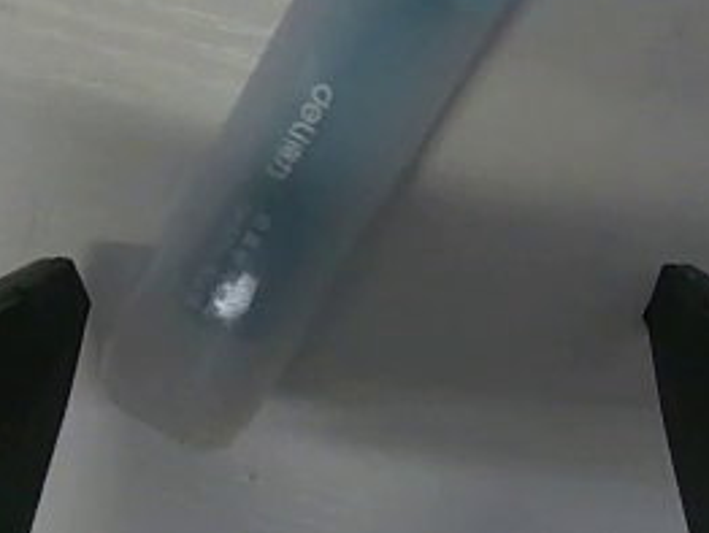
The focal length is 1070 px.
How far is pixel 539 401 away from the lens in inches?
6.14

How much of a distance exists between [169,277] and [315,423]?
31 millimetres

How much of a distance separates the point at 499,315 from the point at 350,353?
0.073 ft

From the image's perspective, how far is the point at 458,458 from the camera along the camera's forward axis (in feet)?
0.527

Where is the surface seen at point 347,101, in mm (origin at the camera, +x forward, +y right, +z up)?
(136, -1, 21)

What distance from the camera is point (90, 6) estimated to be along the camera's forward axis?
144 millimetres

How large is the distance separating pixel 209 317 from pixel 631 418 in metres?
0.062

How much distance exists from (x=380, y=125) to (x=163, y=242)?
37 millimetres

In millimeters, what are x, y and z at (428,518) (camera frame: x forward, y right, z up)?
(165, 11, -38)

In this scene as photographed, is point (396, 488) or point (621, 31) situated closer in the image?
point (621, 31)

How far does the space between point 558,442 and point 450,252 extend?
0.033 meters

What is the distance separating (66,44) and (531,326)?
3.00 inches

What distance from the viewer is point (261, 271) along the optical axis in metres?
0.149

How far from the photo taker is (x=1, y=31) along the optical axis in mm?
147

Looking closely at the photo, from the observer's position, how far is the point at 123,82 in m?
0.147

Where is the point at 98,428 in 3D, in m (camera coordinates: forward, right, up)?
(0.167, -0.039, -0.024)

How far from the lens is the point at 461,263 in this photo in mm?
150

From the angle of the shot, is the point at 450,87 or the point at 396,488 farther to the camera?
the point at 396,488

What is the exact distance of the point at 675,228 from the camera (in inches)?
5.70

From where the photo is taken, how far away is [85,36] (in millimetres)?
146
